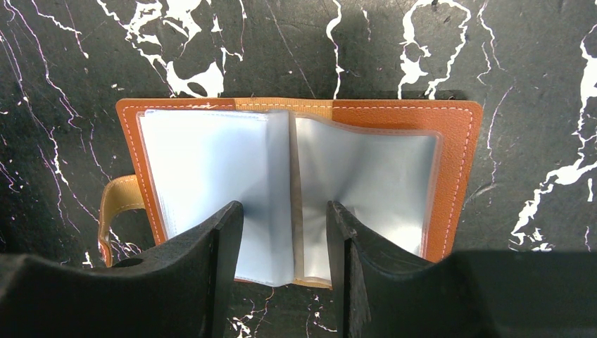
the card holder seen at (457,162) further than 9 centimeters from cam Yep.
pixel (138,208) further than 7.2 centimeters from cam Yep.
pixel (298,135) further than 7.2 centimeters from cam Yep.
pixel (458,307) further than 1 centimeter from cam Yep.
